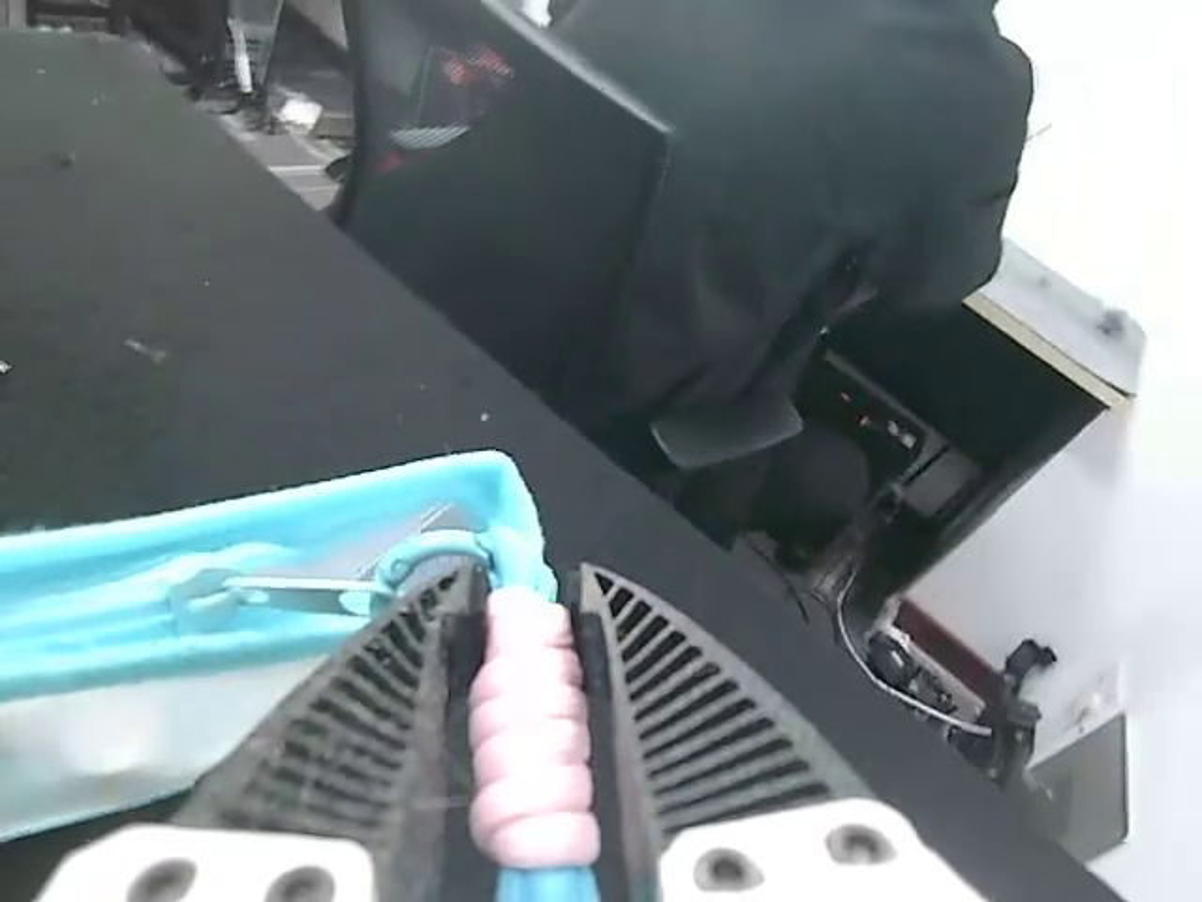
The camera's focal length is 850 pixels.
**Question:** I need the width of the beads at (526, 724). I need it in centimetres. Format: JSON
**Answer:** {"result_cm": 1.5}

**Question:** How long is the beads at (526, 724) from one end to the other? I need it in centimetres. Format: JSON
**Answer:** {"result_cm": 3.8}

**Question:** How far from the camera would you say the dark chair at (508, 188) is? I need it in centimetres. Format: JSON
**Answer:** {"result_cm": 67.1}

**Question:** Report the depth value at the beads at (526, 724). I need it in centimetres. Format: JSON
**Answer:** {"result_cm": 11.3}

